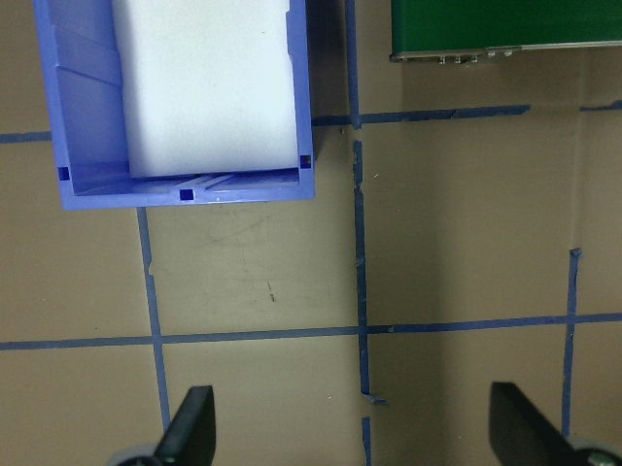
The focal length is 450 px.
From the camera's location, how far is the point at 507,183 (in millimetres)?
488

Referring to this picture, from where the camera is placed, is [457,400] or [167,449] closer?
[167,449]

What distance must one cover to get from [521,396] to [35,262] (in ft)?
1.775

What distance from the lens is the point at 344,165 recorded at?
0.487 m

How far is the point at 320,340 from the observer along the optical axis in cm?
52.8

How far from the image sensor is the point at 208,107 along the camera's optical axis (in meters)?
0.447

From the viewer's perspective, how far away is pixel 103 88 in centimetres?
40.9

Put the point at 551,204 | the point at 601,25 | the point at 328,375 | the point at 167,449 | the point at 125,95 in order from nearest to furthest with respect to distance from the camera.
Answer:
the point at 167,449 → the point at 601,25 → the point at 125,95 → the point at 551,204 → the point at 328,375

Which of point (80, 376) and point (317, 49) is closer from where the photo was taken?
point (317, 49)

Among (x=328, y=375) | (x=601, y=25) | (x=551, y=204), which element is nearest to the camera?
(x=601, y=25)

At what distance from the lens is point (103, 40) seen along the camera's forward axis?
41.2cm

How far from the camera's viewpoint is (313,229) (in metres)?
0.501

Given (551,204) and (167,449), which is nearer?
(167,449)

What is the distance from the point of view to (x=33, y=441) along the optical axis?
0.562 meters

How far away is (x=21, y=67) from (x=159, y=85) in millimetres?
161

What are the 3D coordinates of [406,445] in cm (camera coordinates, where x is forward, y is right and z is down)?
(55.3, 11.3, 26.1)

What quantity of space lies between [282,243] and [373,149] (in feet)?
0.470

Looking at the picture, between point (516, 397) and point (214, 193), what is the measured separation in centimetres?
27.3

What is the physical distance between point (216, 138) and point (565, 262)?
40.4 centimetres

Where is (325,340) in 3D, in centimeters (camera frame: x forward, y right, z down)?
(52.7, 1.2, 12.6)

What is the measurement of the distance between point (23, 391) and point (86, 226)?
0.229 meters

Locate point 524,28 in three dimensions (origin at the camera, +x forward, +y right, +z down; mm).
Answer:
(393, 183, -179)

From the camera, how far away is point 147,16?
0.432m
